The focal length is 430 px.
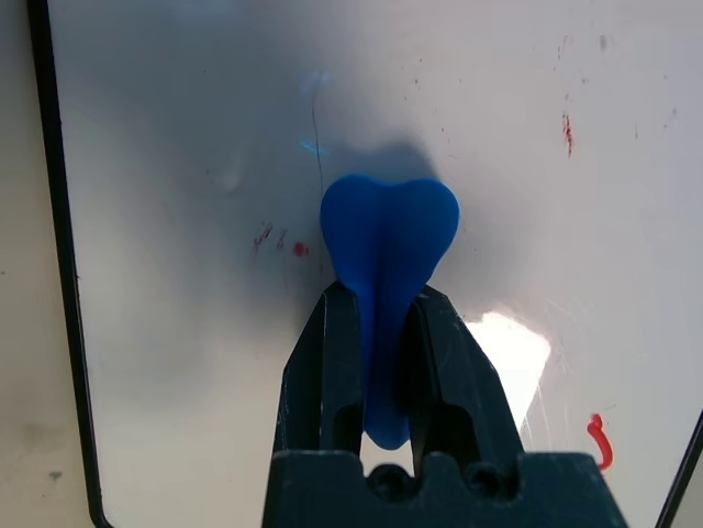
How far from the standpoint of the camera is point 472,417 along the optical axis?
0.078 m

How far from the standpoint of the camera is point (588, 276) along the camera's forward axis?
0.136 meters

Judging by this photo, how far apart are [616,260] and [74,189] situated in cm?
16.5

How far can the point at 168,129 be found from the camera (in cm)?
12.1

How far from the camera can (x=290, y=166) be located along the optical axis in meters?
0.125

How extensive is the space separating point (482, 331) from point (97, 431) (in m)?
0.138

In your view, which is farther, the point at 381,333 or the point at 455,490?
the point at 381,333

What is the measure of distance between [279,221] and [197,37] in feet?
0.177

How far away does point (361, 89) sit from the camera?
0.387 feet

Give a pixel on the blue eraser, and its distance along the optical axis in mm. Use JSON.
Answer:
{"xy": [387, 237], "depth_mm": 109}

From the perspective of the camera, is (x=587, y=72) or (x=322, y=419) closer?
(x=322, y=419)

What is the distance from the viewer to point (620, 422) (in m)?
0.154

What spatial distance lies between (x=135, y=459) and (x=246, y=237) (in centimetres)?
9.6

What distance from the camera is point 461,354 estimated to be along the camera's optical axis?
0.091m

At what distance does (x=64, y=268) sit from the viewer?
0.131 metres

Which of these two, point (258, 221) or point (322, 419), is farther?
point (258, 221)

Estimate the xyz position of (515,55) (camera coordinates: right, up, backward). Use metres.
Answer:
(0.046, 0.056, -0.115)

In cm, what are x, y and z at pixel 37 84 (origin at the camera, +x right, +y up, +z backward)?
(-8.2, 4.8, -11.5)
